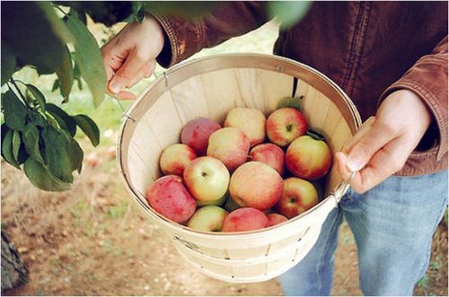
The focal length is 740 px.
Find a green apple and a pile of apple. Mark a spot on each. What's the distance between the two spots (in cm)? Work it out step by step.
Green apple: at (206, 179), depth: about 112.0 cm
Pile of apple: at (240, 171), depth: about 115.0 cm
Gap in the image plane: about 5.2 cm
Depth gap = 115.0 - 112.0 = 3.0 cm
Distance = sqrt(gap in the image plane^2 + depth gap^2) = sqrt(5.2^2 + 3.0^2) = 6.0 cm
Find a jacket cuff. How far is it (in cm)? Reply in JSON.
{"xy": [179, 39], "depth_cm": 106.3}
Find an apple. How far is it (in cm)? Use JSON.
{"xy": [255, 186], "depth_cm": 110.5}
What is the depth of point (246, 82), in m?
1.225
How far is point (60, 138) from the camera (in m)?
1.011
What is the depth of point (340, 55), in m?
1.140
